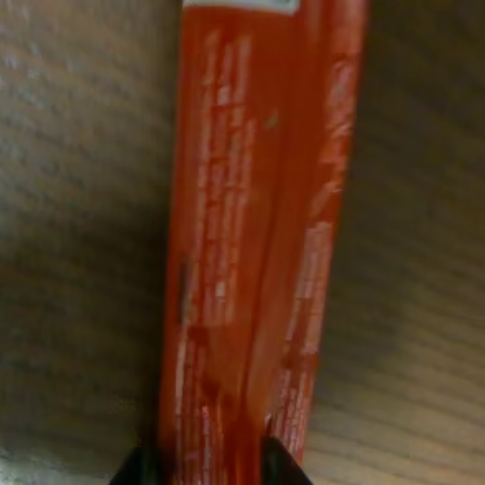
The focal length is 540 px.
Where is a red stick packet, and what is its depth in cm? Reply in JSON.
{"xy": [270, 50], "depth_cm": 7.6}
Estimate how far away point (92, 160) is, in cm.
8.0
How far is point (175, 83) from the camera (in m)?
0.08
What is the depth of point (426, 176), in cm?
9.6
